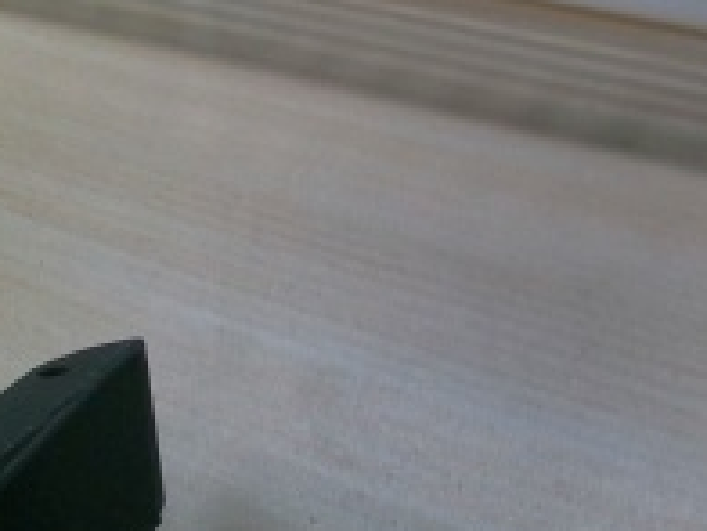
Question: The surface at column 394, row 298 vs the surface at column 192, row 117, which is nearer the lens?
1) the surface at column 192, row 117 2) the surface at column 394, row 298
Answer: 2

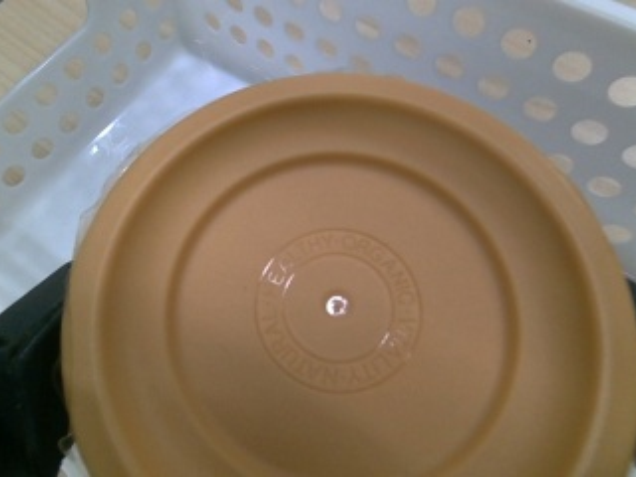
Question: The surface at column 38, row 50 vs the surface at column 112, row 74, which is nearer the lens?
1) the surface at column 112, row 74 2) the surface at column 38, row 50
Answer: 1

